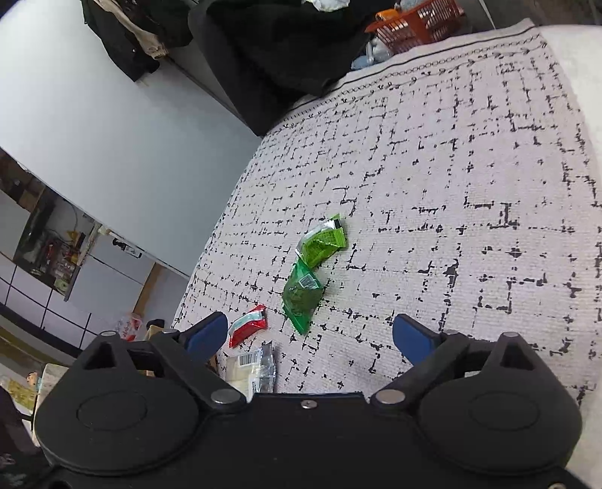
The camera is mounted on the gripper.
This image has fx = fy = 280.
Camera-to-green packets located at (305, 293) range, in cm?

26.1 cm

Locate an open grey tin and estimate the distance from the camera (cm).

This photo doesn't show any open grey tin.

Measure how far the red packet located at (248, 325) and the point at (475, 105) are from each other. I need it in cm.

36.2 cm

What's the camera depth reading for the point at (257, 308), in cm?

33.8 cm

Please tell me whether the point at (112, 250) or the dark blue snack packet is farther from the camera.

This photo doesn't show any dark blue snack packet.

